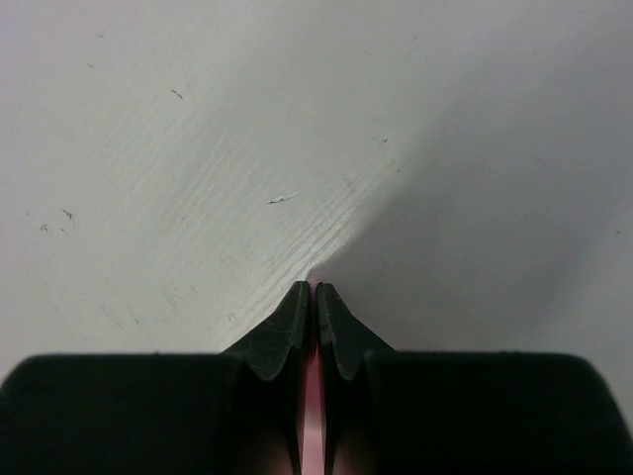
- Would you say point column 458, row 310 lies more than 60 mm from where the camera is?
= Yes.
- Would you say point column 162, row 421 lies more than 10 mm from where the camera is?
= Yes.
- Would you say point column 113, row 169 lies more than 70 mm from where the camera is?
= Yes.
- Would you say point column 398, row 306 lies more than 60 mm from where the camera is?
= Yes.
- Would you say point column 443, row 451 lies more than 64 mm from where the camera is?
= No.
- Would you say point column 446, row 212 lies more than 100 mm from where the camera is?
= Yes.
